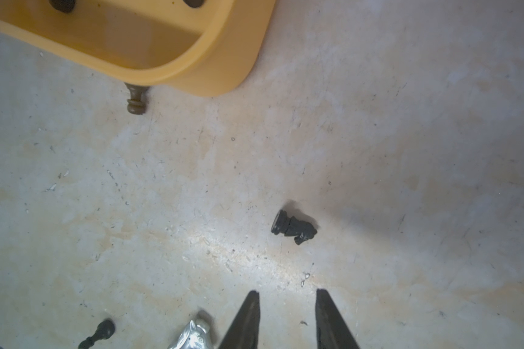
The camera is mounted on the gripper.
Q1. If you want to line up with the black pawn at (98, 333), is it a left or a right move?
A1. left

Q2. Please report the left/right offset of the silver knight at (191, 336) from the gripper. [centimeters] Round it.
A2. 8 centimeters left

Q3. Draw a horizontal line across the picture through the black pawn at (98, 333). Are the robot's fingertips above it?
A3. yes

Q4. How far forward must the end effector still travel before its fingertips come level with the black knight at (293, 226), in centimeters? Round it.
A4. approx. 5 centimeters

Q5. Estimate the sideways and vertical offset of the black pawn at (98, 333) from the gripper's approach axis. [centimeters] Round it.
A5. 17 centimeters left; 11 centimeters down

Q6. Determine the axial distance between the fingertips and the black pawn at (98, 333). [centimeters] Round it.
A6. approx. 4 centimeters

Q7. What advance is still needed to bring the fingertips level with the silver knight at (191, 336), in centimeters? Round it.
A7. approx. 3 centimeters

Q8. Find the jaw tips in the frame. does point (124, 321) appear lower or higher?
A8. lower

